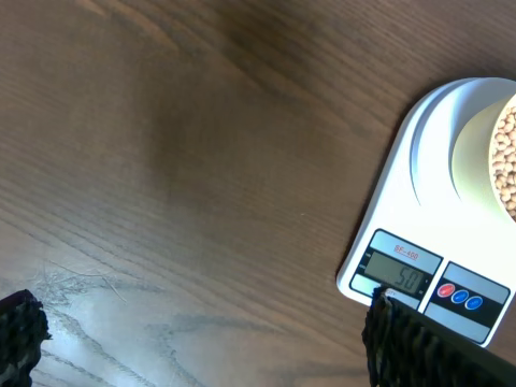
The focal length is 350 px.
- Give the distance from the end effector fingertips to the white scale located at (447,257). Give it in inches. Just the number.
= 11.0
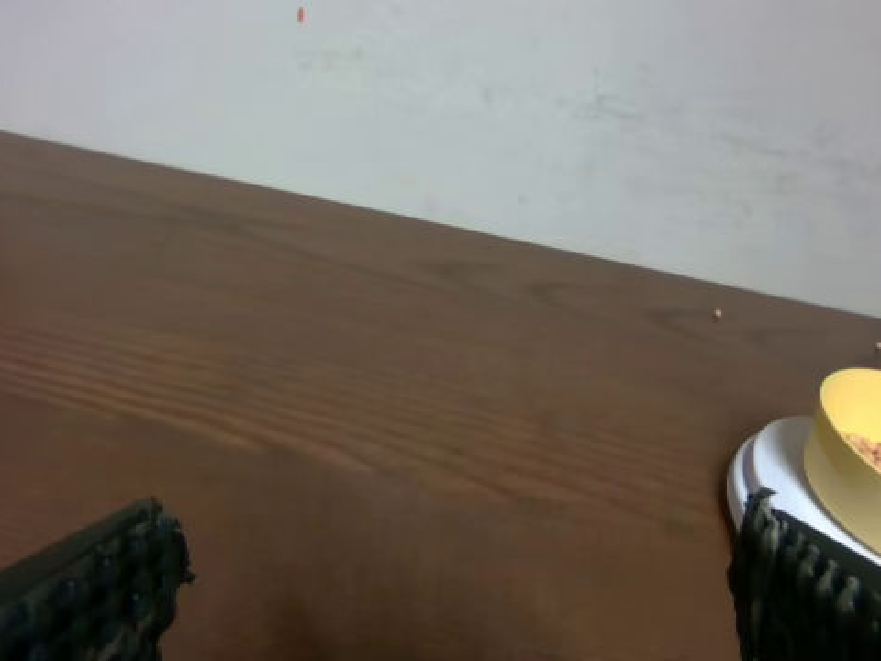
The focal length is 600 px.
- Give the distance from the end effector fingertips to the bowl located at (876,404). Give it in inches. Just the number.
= 13.4
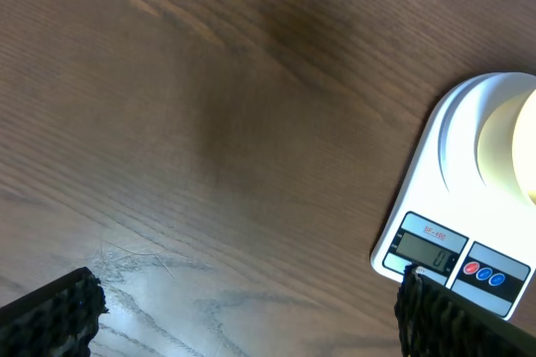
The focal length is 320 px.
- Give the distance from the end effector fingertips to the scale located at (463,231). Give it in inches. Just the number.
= 10.8
